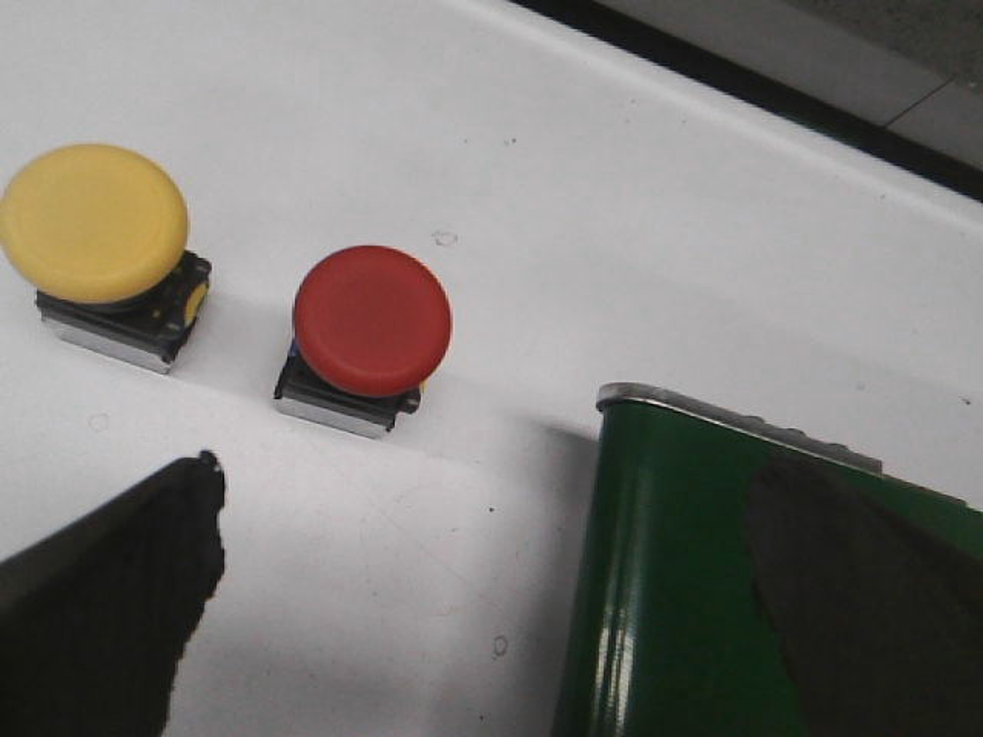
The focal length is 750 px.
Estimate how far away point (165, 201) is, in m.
0.17
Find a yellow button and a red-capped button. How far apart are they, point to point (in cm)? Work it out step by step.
Yellow button: at (94, 215), depth ≈ 17.0 cm
Red-capped button: at (370, 307), depth ≈ 18.3 cm
Gap across the image ≈ 6.2 cm
Depth gap = 18.3 - 17.0 = 1.3 cm
Straight-line distance = √(gap across the image² + depth gap²) = √(6.2² + 1.3²) = 6.3 cm
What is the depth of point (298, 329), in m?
0.18
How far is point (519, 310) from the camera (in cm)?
27.8
